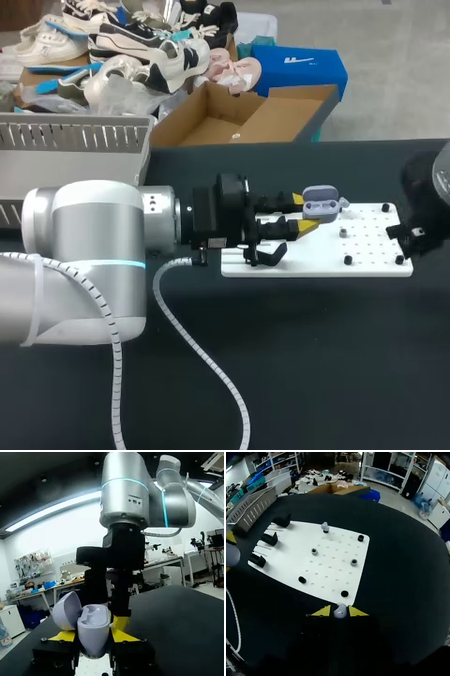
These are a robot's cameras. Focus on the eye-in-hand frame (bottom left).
1. How far is it from the case at (93,631) over to the spot at pixel (141,513)? Tell me briefly.
They're about 0.20 metres apart.
2. Is the spot at pixel (20,564) nearer the camera than the case at (93,631), or is it the reverse? Tell me briefly.
The case at (93,631), by the look of it.
3. farther from camera: the spot at pixel (141,513) than the spot at pixel (54,549)?
No.
4. Nearer to camera: the spot at pixel (6,487), or the spot at pixel (4,550)? Tell me briefly.
The closer one is the spot at pixel (6,487).
5. How far away does the spot at pixel (83,572) sit from the point where this was shot? Tell me briefly.
3.06 metres from the camera.
6. Kindly provide the distance between the spot at pixel (83,572) and the spot at pixel (161,572). Tell me briefly.
Around 1.82 metres.
7. Estimate how far from the lens the spot at pixel (161,572) is. Tell me briefly.
I'd say 3.06 metres.
